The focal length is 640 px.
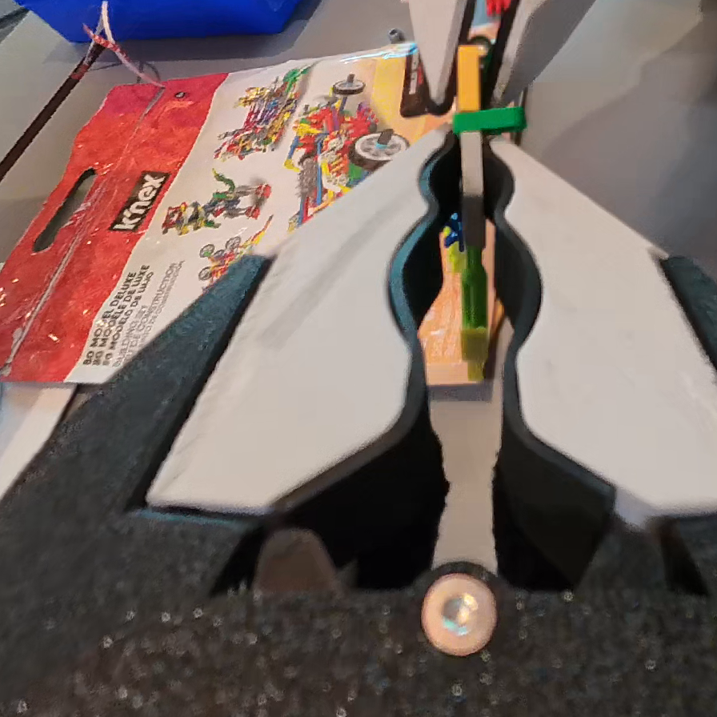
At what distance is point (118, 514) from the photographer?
0.073 metres

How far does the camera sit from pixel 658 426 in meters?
0.070

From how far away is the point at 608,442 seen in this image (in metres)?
0.069

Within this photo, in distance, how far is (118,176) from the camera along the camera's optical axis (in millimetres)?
473

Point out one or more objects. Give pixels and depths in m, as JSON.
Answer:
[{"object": "red toy package", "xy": [137, 216], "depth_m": 0.447}, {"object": "small green connector", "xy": [488, 121], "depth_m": 0.116}, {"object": "grey tabletop", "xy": [686, 99], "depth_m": 0.295}, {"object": "thin grey rod", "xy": [471, 199], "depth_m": 0.118}]

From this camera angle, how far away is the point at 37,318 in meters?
0.441

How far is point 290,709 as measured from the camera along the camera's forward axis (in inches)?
2.17

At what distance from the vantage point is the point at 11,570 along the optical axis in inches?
2.79

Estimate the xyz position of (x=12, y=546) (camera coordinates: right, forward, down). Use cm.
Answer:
(-3.0, 7.3, 1.5)

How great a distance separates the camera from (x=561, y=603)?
0.056 metres
